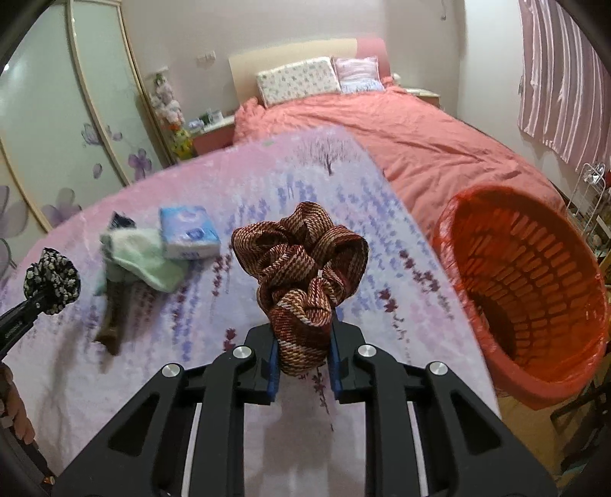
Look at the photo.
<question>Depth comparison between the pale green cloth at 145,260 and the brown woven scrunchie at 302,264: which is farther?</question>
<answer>The pale green cloth.</answer>
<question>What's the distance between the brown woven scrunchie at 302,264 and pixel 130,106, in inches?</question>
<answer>About 88.0 inches.</answer>
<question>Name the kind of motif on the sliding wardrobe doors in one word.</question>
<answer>Flowers</answer>
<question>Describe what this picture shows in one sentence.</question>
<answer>A black gripper holds a brown woven scrunchie above a floral-patterned table in a bedroom, with a pink-covered bed and an orange-red basket behind it.</answer>
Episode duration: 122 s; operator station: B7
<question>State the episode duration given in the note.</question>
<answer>122 s</answer>
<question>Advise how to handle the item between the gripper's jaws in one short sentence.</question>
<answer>Squeeze the soft fabric gently and keep it from snagging as you lower it.</answer>
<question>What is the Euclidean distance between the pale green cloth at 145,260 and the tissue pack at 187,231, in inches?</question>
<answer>About 1.9 inches.</answer>
